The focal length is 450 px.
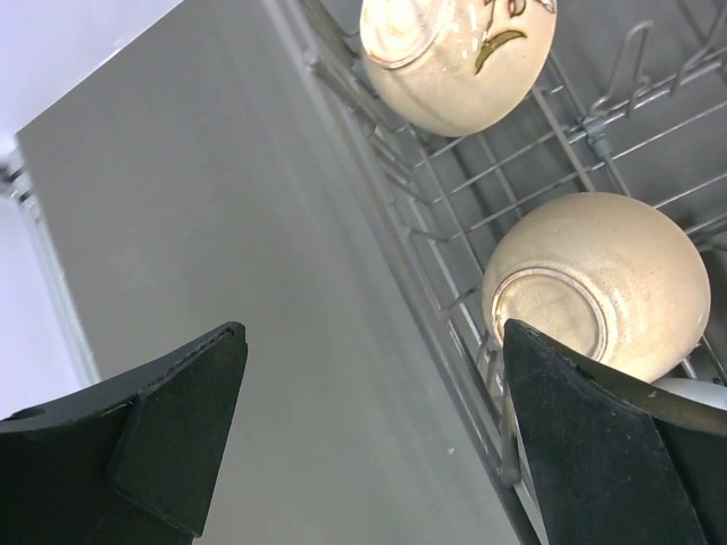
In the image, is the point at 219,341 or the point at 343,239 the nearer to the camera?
the point at 219,341

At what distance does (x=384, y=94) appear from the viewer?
27.0 centimetres

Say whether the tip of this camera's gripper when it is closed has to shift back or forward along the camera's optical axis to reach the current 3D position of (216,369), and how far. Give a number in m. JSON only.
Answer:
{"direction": "back", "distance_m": 0.028}

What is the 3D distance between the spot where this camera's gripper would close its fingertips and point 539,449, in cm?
6.1

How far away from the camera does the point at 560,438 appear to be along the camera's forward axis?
4.01 inches

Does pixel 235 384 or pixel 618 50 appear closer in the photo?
pixel 235 384

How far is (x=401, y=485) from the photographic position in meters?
0.360

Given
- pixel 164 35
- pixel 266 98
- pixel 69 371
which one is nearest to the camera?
pixel 266 98

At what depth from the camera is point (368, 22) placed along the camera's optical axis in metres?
0.244

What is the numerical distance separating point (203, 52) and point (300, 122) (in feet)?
0.411

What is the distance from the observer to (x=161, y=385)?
0.302ft

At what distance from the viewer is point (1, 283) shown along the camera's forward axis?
492 millimetres

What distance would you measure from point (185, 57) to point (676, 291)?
438 mm

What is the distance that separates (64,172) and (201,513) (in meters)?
0.485

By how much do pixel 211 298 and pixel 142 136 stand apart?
6.96 inches

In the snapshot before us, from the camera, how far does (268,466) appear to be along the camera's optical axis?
39.8cm

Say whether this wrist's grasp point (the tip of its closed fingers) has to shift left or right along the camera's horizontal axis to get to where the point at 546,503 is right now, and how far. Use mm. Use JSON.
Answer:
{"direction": "right", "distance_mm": 44}

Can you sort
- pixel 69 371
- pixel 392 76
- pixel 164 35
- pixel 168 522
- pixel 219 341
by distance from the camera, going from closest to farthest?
pixel 168 522
pixel 219 341
pixel 392 76
pixel 164 35
pixel 69 371

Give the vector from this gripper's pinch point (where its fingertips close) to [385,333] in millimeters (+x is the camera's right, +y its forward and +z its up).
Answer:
(12, 212, -30)

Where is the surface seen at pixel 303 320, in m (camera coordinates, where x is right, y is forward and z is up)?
(-0.057, 0.384, -0.041)

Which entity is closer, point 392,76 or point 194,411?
point 194,411

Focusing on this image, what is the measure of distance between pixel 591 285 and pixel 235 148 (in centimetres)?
32.1

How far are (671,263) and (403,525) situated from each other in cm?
28.3

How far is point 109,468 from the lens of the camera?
2.92 inches

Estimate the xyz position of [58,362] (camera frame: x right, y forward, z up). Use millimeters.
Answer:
(-360, 508, -104)

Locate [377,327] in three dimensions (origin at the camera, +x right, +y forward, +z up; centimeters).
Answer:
(0.7, 36.3, -4.4)

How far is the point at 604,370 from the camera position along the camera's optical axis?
9.8cm
